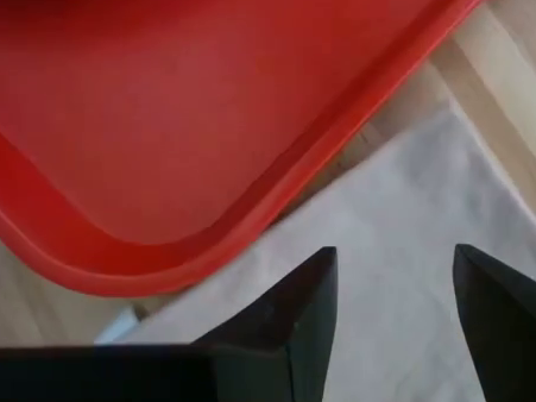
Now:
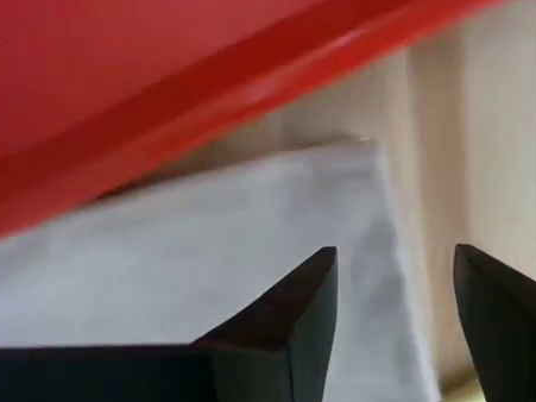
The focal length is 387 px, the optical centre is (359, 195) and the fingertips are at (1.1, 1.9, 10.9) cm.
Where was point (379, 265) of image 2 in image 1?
[489, 190]
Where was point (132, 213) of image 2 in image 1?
[313, 213]
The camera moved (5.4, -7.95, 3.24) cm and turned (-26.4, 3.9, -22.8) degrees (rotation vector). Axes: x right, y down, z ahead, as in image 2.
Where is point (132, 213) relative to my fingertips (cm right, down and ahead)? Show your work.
In image 1: (313, 213)
Lens distortion: small
Without the rotation = (313, 213) rotated by (26.4, -3.9, 22.8) degrees = (315, 1)
Shift in y = 1 - 213 = -212 px
Pixels from centre = 1 - 195 = -194 px
Depth = (focal length * move down - pixels from centre * move ahead) / shift = (387 * (-7.95) - (-194) * 3.24) / (-212) = (-3076.65 - (-628.56)) / (-212) = -2448.09 / (-212) = 11.5 cm
Right of the camera = (x - centre x) * depth / focal length = (132 - 359) * 11.5 / 387 = -6.7 cm
Down from the camera = (y - centre y) * depth / focal length = (213 - 195) * 11.5 / 387 = 0.5 cm
Offset = (right, down, depth) - fingertips = (-6.7, 0.5, 11.5) - (1.1, 1.9, 10.9) = (-7.8, -1.4, 0.6) cm
Between the fingers? no
